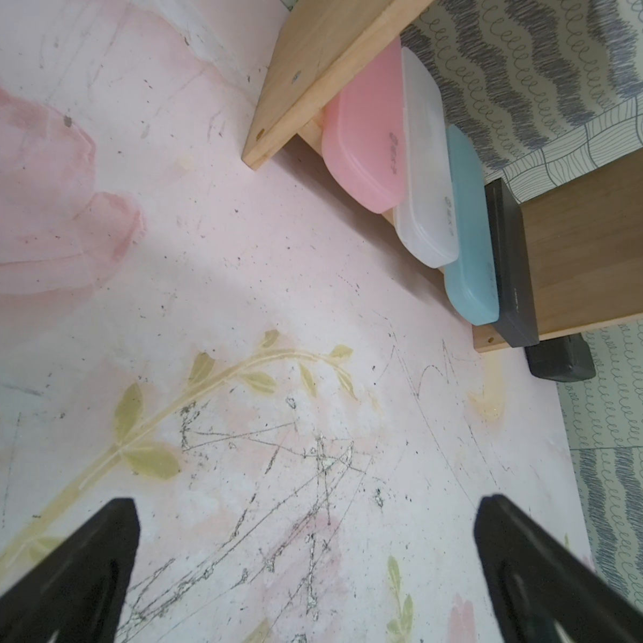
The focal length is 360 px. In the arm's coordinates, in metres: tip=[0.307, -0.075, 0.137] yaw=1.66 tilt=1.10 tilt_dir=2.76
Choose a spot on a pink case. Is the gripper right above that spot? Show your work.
Pink case: at (362, 135)
Going straight down, the gripper lands at: (145, 511)
Error right in the image ≈ 0.073 m
Error up in the image ≈ 0.216 m
Image right, in the arm's axes = (cos(yaw), sin(yaw)) = (cos(1.66), sin(1.66)) = (-0.089, 0.996)
Image up, in the arm's axes = (-sin(yaw), cos(yaw)) = (-0.996, -0.089)
Move = error right × image right + error up × image up = 0.073 × (-0.089, 0.996) + 0.216 × (-0.996, -0.089) = (-0.222, 0.053) m
New position = tip + move = (0.307, -0.075) + (-0.222, 0.053) = (0.085, -0.022) m
Length of the move = √((-0.222)² + 0.053²) = 0.228 m
Lined up (within 0.02 m)? 0.228 ≥ 0.02, so no
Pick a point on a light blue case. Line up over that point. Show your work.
Light blue case: at (472, 296)
Going straight down, the gripper lands at: (145, 511)
Error right in the image ≈ 0.223 m
Error up in the image ≈ 0.155 m
Image right, in the arm's axes = (cos(yaw), sin(yaw)) = (cos(1.66), sin(1.66)) = (-0.089, 0.996)
Image up, in the arm's axes = (-sin(yaw), cos(yaw)) = (-0.996, -0.089)
Move = error right × image right + error up × image up = 0.223 × (-0.089, 0.996) + 0.155 × (-0.996, -0.089) = (-0.174, 0.208) m
New position = tip + move = (0.307, -0.075) + (-0.174, 0.208) = (0.133, 0.133) m
Length of the move = √((-0.174)² + 0.208²) = 0.271 m
Lined up before the move (within 0.02 m)? 0.271 ≥ 0.02, so no
